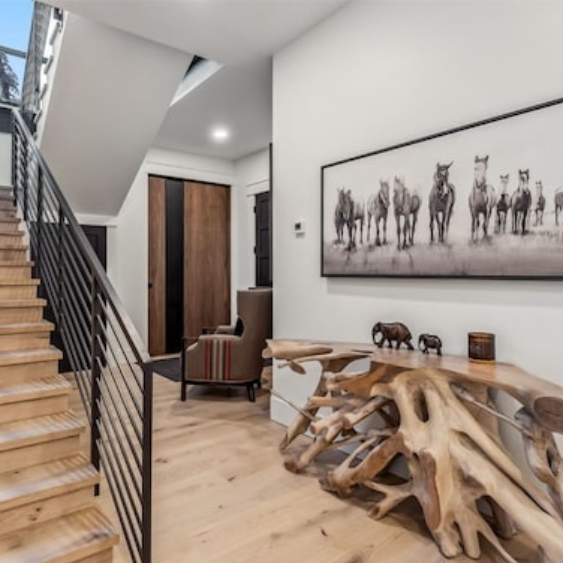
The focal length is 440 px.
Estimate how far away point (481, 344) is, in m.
1.998
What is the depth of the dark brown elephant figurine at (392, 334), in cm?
241.3
